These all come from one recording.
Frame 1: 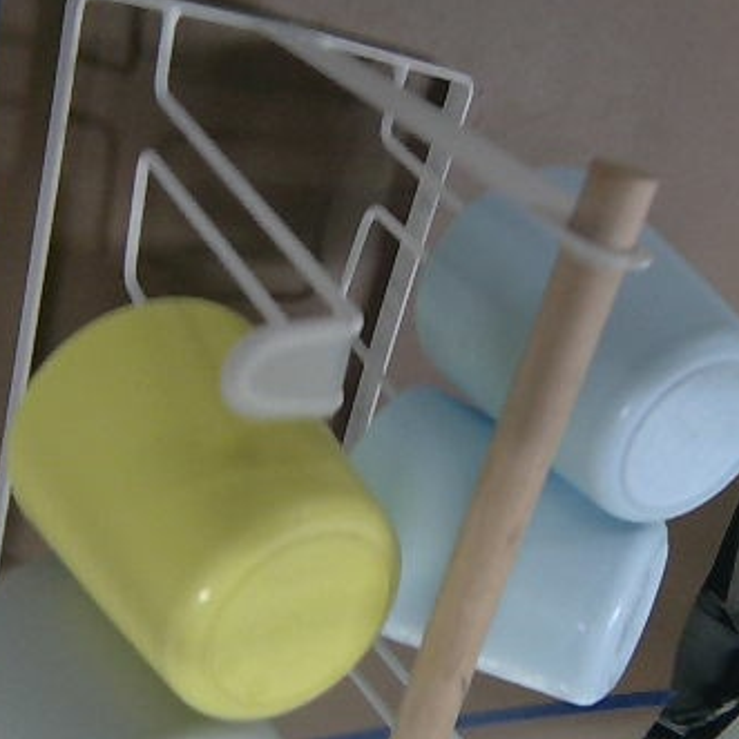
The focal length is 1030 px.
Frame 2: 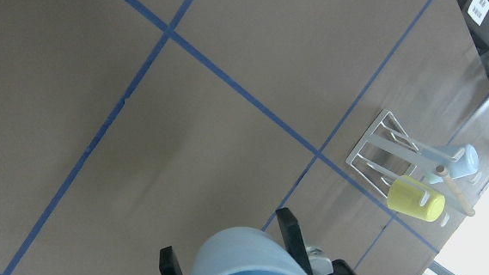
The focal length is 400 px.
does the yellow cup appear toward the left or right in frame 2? right
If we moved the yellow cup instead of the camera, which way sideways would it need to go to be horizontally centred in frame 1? right
